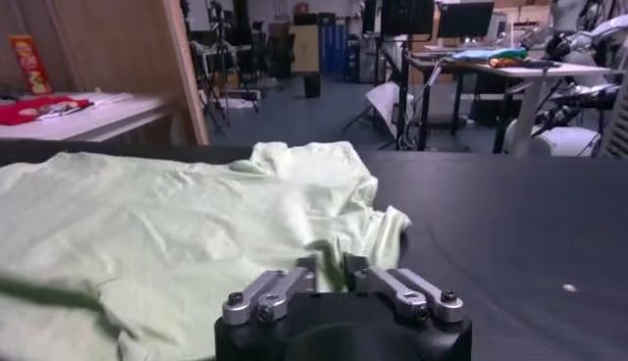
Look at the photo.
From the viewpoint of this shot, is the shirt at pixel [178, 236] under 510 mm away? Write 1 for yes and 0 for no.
1
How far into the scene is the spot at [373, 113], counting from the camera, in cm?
Measured from the camera, the spot at [373, 113] is 353.9 cm away.
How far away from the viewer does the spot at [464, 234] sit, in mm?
The depth of the spot at [464, 234] is 306 mm.
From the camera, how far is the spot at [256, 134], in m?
From the viewpoint of this photo, the spot at [256, 134] is 3.342 m away.
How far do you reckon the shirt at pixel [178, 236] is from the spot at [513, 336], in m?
Going straight from the shirt at pixel [178, 236] to the spot at [513, 336] covers 0.287 m.
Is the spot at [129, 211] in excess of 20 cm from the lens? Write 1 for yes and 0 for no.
1
